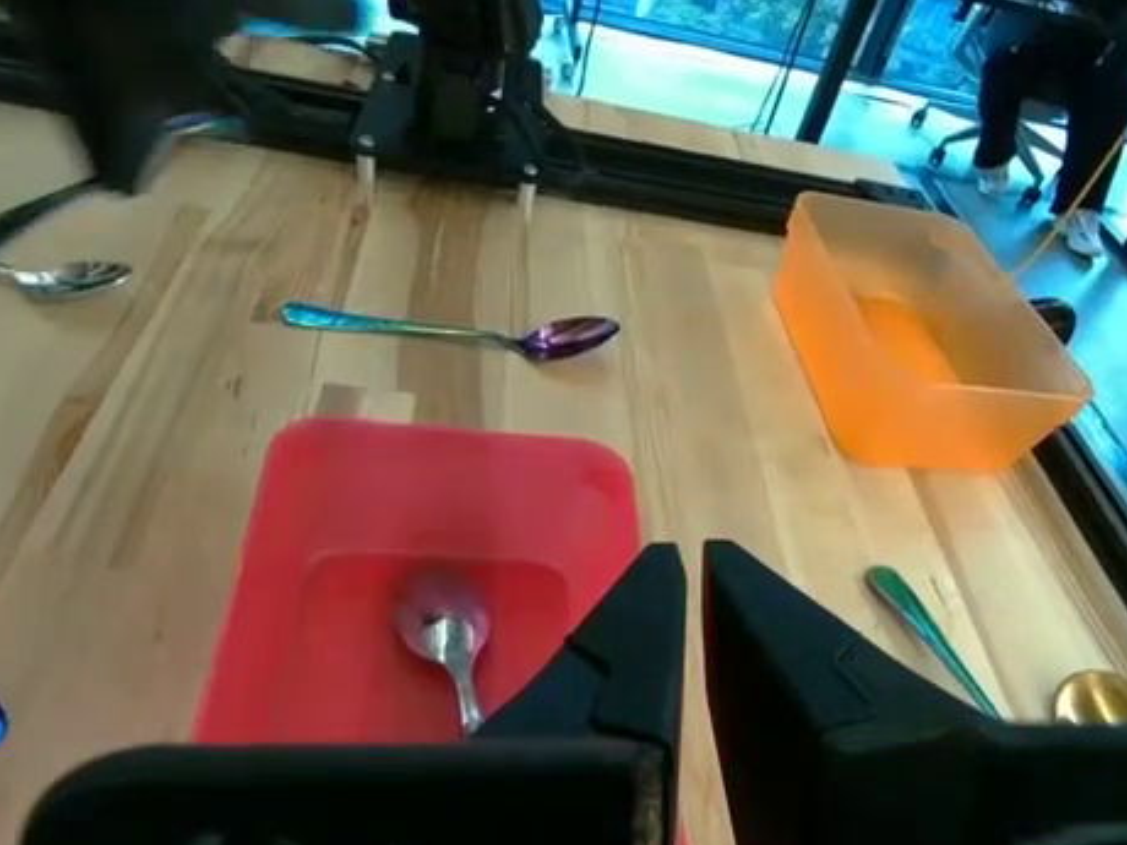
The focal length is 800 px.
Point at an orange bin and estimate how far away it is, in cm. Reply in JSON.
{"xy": [959, 339], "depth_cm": 52.3}
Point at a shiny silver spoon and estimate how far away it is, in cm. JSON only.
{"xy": [442, 618], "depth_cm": 30.3}
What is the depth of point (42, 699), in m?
0.255
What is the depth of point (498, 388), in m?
0.411
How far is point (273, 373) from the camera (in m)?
0.381
